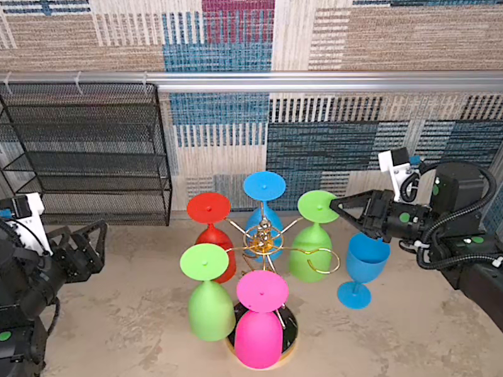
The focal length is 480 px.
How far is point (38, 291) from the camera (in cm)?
64.0
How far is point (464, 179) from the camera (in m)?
0.652
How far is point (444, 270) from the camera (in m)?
0.660
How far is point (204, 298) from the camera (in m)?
0.783
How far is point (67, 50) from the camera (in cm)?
91.9
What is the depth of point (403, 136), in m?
1.106
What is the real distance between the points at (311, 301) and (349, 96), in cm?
45.0
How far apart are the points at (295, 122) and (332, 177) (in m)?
0.190
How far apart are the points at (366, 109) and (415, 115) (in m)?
0.115
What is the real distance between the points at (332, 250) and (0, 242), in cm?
56.1
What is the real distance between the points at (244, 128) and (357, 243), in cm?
36.9
